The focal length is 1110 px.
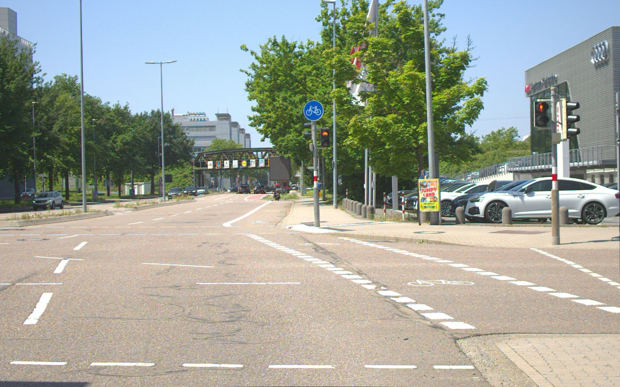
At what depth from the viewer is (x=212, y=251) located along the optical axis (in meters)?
22.1

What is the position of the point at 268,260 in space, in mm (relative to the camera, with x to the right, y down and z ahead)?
(-687, 1225, 19256)

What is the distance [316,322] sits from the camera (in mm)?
11281

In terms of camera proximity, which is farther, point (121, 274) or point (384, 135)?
point (384, 135)

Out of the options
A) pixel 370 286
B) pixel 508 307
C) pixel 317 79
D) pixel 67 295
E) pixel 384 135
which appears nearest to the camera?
pixel 508 307

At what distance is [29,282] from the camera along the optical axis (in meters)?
15.3

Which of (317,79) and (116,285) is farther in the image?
(317,79)

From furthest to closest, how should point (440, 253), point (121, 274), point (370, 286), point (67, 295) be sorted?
point (440, 253)
point (121, 274)
point (370, 286)
point (67, 295)

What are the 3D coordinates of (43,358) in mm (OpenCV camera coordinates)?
(-2168, 1379, 9073)

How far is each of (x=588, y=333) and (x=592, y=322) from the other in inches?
30.4

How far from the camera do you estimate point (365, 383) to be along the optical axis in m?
7.96

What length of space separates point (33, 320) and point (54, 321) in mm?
225

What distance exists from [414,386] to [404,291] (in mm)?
6156

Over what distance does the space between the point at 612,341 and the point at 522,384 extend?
2.25 meters

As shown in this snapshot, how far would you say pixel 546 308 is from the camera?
12.1 meters

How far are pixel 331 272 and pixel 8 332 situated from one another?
7080 mm

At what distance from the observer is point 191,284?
1491 cm

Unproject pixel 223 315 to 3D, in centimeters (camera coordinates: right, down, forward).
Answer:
(-89, 132, 1164)

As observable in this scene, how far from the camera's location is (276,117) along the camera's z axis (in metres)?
77.6

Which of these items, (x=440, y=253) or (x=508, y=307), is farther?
(x=440, y=253)

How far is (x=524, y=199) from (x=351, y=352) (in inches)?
939

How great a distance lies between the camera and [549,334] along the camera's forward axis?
1038 cm

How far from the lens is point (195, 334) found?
10.3 meters
